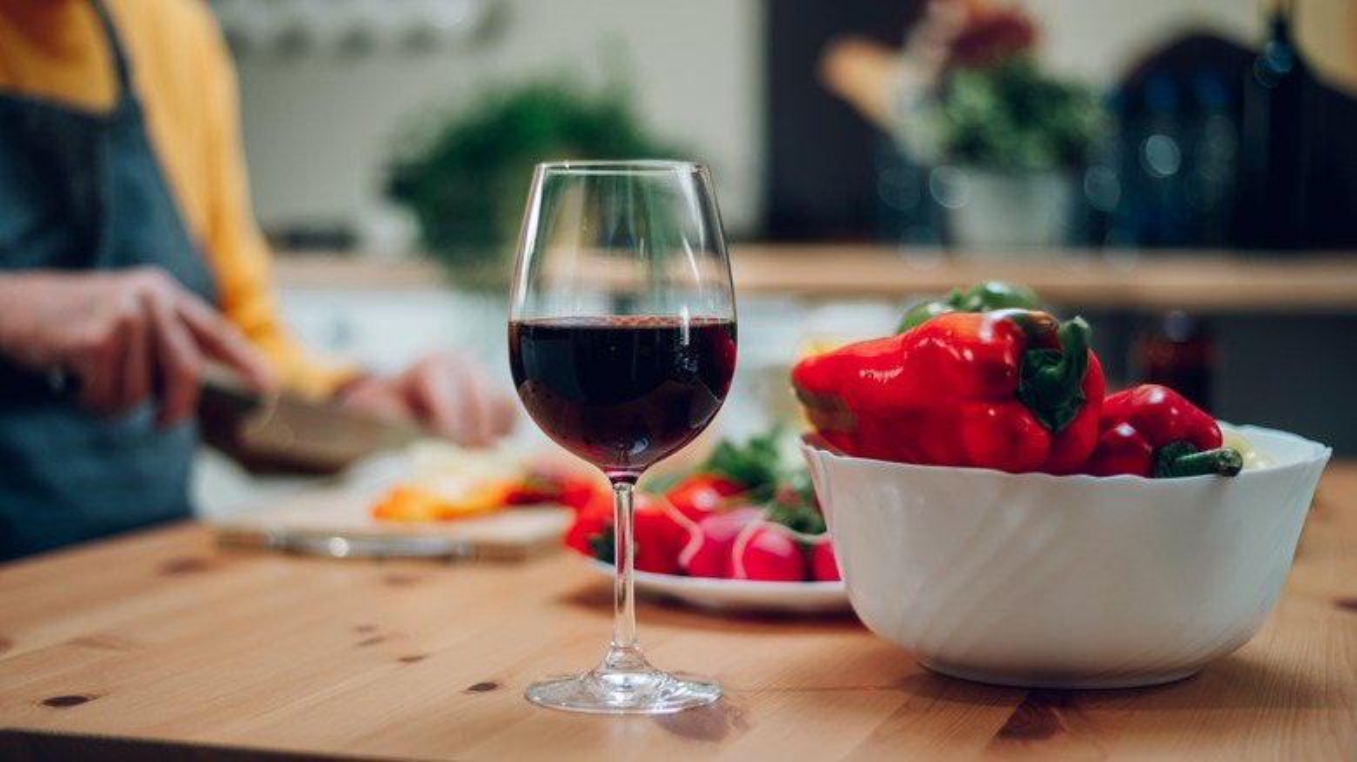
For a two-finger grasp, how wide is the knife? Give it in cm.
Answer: Something like 5 cm.
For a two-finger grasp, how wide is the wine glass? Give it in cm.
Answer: Something like 9 cm.
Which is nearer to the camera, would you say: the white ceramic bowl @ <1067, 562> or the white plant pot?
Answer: The white ceramic bowl sits closer.
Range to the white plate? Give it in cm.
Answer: Its depth is about 120 cm.
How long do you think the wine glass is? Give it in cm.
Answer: About 22 cm.
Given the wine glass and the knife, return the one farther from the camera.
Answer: The knife sits farther back.
